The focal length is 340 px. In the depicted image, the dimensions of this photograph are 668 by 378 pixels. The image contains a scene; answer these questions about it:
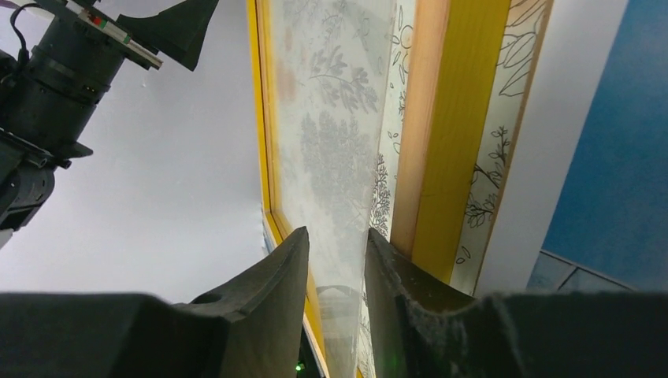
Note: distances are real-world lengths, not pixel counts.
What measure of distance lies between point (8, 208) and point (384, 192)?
31.3 centimetres

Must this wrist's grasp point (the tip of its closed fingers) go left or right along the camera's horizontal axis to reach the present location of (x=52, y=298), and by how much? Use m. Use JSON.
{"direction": "left", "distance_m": 0.029}

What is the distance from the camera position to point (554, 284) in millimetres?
85

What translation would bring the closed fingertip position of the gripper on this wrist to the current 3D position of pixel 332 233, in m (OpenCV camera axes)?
(-0.003, 0.012, 0.108)

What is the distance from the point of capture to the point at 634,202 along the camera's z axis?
0.218 ft

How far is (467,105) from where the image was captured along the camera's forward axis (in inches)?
3.85

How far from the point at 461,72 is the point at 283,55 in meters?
0.250

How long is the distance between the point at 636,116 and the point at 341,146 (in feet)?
0.521

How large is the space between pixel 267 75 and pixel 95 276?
47.3 cm

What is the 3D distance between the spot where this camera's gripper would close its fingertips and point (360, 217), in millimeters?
56

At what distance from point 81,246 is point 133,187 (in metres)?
0.136

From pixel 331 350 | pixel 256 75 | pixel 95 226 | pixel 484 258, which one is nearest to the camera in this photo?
pixel 484 258

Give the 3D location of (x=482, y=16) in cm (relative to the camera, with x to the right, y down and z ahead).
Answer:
(3.8, -4.6, 8.8)

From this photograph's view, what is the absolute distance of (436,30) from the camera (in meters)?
0.088

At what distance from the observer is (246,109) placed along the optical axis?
510mm

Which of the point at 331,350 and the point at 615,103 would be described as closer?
the point at 615,103

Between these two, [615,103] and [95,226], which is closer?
[615,103]

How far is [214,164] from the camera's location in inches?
21.35

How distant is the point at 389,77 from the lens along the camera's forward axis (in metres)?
0.149

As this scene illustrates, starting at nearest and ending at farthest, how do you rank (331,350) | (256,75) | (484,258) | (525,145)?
(525,145) → (484,258) → (331,350) → (256,75)

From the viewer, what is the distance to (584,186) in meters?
0.075

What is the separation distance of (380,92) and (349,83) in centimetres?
3.6

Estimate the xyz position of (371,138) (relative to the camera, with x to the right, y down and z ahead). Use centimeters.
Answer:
(1.7, -2.8, 17.3)

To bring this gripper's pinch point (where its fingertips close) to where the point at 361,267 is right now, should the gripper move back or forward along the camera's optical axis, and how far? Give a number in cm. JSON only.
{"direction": "forward", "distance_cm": 6.3}

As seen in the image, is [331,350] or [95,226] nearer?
[331,350]

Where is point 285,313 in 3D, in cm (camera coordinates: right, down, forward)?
(-1.4, 3.3, 9.3)

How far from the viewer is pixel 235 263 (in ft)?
2.214
